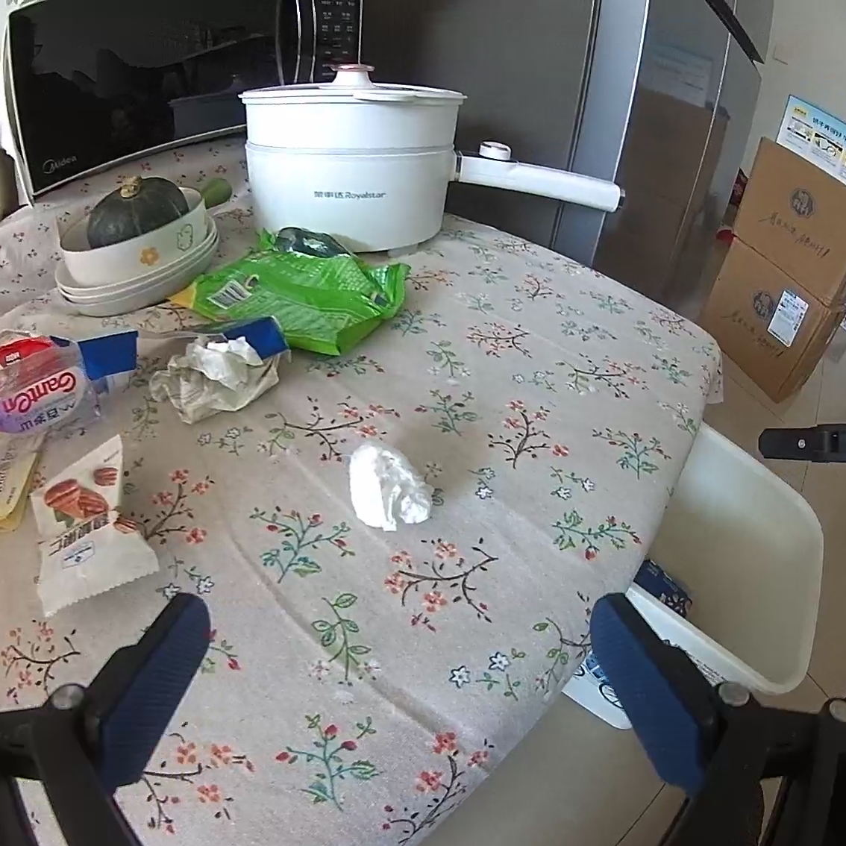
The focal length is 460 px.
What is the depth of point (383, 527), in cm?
23.5
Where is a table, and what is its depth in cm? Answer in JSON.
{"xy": [492, 389], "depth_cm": 31.0}
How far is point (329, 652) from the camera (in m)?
0.190
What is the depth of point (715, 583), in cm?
44.1
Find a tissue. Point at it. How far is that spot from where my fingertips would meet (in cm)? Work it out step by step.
Where the fingertips would meet: at (397, 589), depth ≈ 13.1 cm
Tissue: at (389, 486), depth ≈ 21.3 cm
Forward = object depth − fingertip depth = 21.3 − 13.1 = 8.2 cm
Right of the fingertips ≈ -0.4 cm
Down from the fingertips ≈ -2.7 cm
Distance = √(forward² + right² + down²) = √(8.2² + (-0.4)² + (-2.7)²) = 8.6 cm
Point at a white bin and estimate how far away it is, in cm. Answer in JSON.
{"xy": [750, 566], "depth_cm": 39.2}
